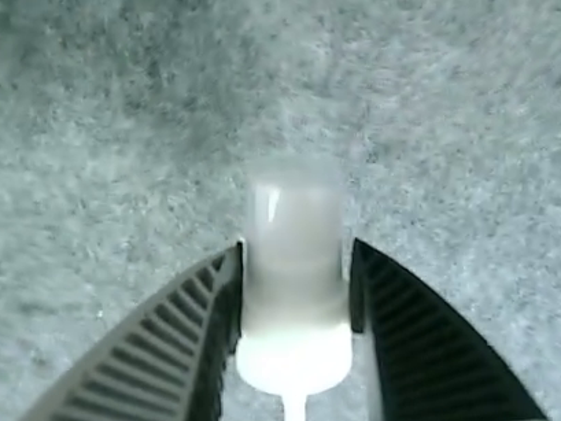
the point at (526, 218) camera depth: 19.3 cm
the point at (279, 313) camera depth: 12.8 cm
the point at (264, 74) camera depth: 16.9 cm
the point at (125, 395) camera depth: 9.0 cm
the point at (380, 14) camera depth: 16.5 cm
the point at (6, 176) camera depth: 17.7 cm
camera-to-point at (272, 89) distance: 17.1 cm
real distance the point at (125, 395) to the point at (264, 74): 10.3 cm
